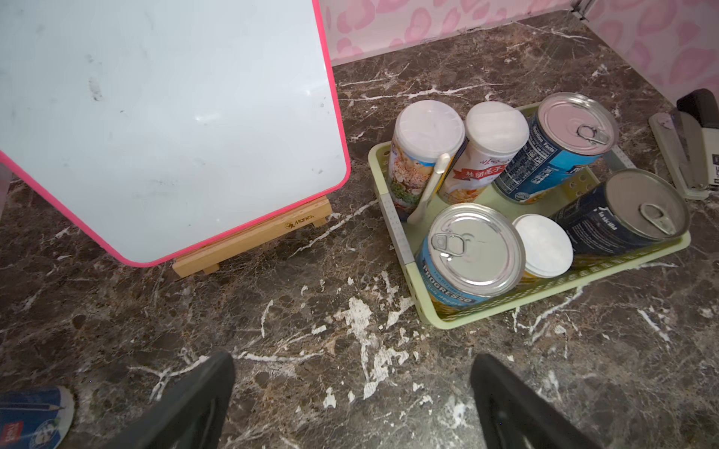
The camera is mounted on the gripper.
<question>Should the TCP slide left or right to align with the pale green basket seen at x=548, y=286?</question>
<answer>With the gripper as reference, the pale green basket seen at x=548, y=286 sits to the right.</answer>
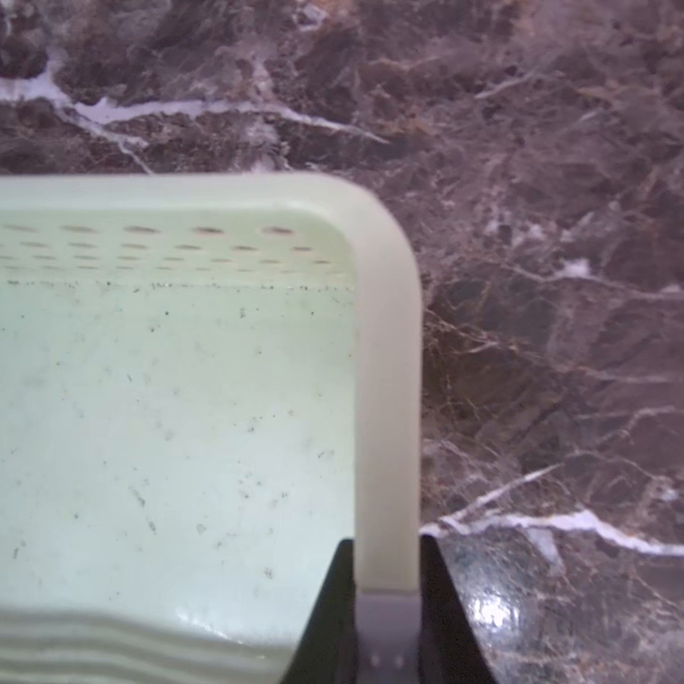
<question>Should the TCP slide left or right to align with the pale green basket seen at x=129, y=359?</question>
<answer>With the gripper as reference, the pale green basket seen at x=129, y=359 sits to the left.</answer>
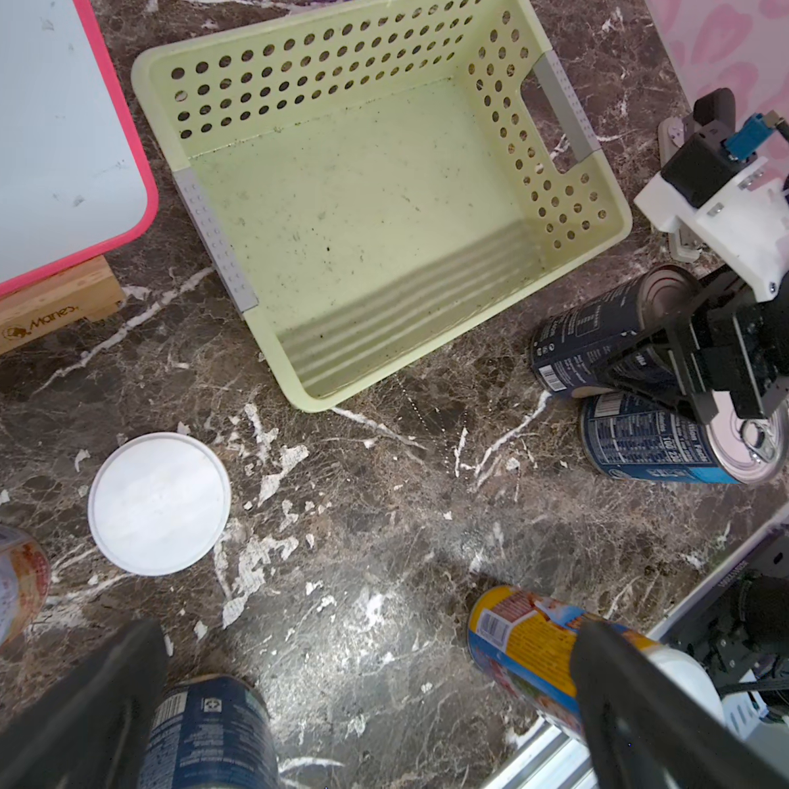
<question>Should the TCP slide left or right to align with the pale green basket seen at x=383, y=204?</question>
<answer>With the gripper as reference, the pale green basket seen at x=383, y=204 sits to the right.</answer>
